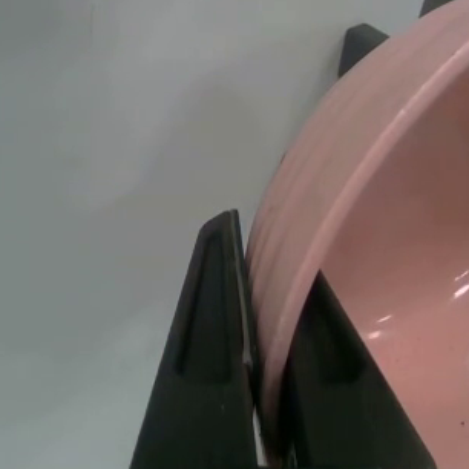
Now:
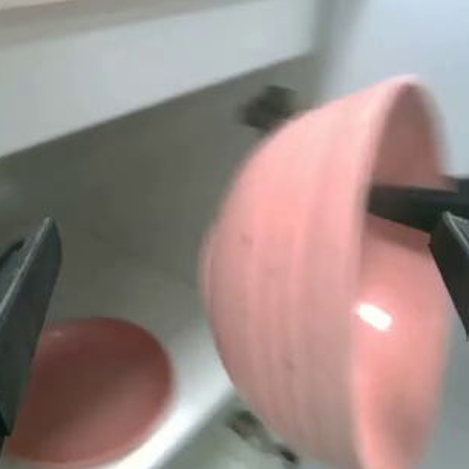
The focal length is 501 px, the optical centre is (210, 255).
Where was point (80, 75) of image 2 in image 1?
out of view
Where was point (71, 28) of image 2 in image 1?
out of view
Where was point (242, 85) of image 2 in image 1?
out of view
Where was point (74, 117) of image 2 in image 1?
out of view
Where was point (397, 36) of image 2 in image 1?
out of view
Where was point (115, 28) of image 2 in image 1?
out of view
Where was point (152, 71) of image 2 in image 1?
out of view
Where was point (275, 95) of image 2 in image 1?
out of view
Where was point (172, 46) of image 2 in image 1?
out of view
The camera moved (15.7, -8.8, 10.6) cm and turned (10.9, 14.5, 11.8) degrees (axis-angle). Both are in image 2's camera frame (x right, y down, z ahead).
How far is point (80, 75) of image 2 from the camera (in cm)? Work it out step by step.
Match in image 1: out of view, so can't triangulate
Depth ≈ 17.2 cm
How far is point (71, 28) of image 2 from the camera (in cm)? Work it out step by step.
Match in image 1: out of view, so can't triangulate
Depth ≈ 15.7 cm
